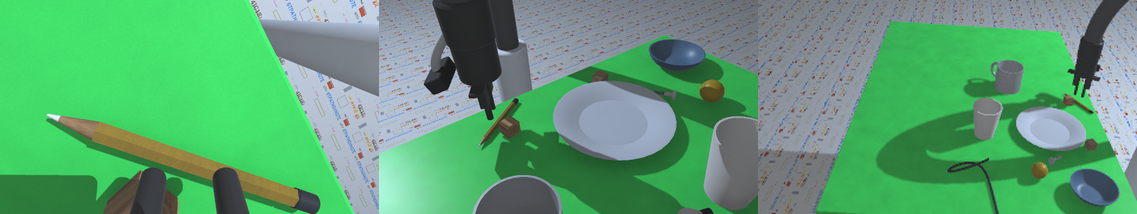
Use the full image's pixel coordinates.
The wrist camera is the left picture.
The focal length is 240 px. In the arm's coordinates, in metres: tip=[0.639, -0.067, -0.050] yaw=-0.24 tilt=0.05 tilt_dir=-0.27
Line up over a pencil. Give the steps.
Pencil: pixel (187, 161)
Spot straight below the gripper: (186, 142)
Error right in the image ~ 0.000 m
Error up in the image ~ -0.004 m
Image right, in the arm's axes = (cos(yaw), sin(yaw)) = (cos(-0.24), sin(-0.24)) = (0.971, -0.238)
Image up, in the arm's axes = (-sin(yaw), cos(yaw)) = (0.238, 0.971)
Move = error right * image right + error up * image up = 0.000 * (0.971, -0.238) + (-0.004) * (0.238, 0.971) = (-0.001, -0.004) m
Target = tip + move = (0.639, -0.067) + (-0.001, -0.004) = (0.638, -0.071) m
Length of the move = sqrt((-0.001)**2 + (-0.004)**2) = 0.004 m
Already lined up (within 0.02 m)? 0.004 < 0.02, so yes
